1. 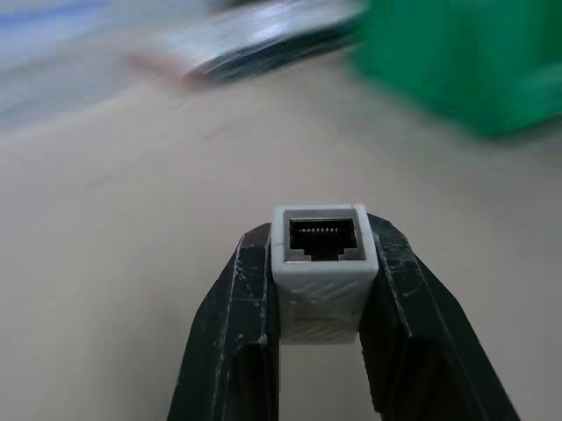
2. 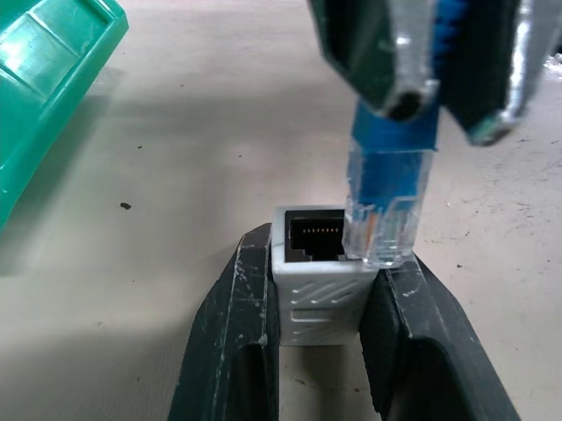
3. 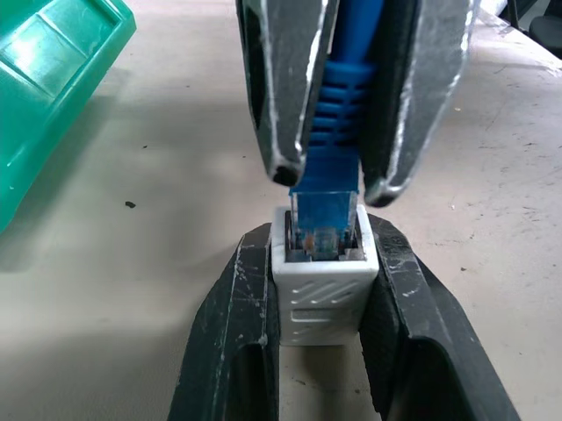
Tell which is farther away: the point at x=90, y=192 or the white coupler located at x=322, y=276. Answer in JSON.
{"result": "point at x=90, y=192"}
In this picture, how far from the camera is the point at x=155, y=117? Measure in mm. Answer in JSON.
{"result_mm": 156}
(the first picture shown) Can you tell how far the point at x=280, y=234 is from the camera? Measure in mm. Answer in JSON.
{"result_mm": 73}
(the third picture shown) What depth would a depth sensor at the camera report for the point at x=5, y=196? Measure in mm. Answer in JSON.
{"result_mm": 95}
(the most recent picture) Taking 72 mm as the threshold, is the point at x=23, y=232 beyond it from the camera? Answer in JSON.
{"result": true}
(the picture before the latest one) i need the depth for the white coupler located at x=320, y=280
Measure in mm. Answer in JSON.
{"result_mm": 69}
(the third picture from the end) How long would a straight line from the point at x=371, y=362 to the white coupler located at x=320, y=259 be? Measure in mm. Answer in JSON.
{"result_mm": 23}
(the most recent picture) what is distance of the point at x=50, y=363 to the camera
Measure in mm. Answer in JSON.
{"result_mm": 81}
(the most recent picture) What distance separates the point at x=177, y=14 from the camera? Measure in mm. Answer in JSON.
{"result_mm": 254}
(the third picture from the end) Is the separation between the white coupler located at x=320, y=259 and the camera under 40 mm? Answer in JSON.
{"result": false}
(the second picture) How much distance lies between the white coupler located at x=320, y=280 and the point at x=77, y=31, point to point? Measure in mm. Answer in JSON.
{"result_mm": 145}
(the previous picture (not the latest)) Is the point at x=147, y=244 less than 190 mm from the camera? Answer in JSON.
{"result": true}
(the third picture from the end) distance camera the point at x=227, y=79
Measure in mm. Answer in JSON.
{"result_mm": 263}
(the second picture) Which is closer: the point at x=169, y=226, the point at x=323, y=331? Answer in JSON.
{"result": "point at x=323, y=331"}
